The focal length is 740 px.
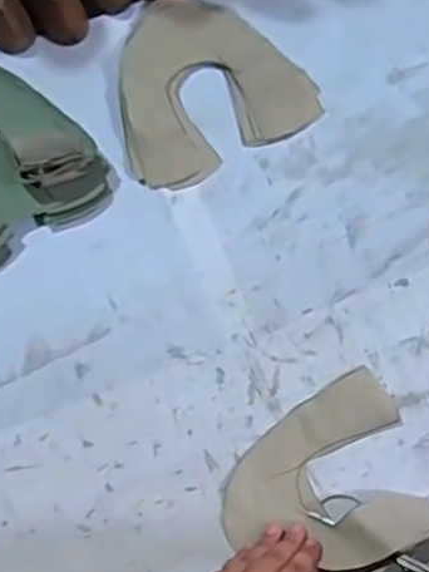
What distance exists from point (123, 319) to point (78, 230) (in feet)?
0.313

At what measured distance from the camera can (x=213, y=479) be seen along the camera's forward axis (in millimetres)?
583

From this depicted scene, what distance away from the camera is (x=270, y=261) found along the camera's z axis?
658 millimetres

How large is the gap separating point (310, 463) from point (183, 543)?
11.8 centimetres

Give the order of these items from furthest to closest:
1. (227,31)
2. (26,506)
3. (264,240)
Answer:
(227,31), (264,240), (26,506)

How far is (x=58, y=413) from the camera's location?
0.626 metres

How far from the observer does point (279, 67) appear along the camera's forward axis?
72.9cm

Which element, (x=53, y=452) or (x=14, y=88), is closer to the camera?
(x=53, y=452)

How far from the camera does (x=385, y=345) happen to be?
0.612m

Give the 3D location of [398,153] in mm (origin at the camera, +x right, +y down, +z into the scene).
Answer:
(167, -117, 684)

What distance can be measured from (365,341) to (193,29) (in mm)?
339

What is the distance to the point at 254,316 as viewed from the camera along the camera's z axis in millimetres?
637

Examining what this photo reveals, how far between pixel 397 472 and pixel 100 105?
1.406 feet

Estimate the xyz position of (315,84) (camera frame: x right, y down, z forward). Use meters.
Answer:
(0.096, -0.182, 0.722)

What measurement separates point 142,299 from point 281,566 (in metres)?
0.262

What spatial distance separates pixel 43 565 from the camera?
1.879ft

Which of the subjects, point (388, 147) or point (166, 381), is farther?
point (388, 147)

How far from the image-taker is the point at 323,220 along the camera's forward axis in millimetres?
666

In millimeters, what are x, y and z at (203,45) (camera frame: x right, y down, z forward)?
(-5, -215, 740)

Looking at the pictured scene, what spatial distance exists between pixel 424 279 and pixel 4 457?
1.243 ft

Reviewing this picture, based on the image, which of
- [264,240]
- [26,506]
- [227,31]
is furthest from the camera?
[227,31]

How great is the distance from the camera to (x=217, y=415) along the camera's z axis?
60.4 cm
